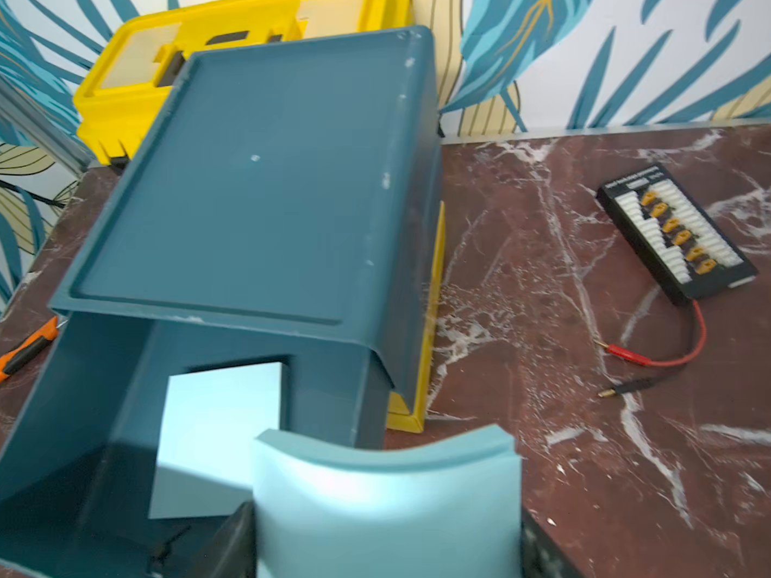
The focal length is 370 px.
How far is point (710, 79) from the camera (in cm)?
41.2
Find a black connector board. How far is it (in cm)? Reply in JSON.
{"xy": [696, 264], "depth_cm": 34.5}
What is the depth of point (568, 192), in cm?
42.6
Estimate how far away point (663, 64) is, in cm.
40.8
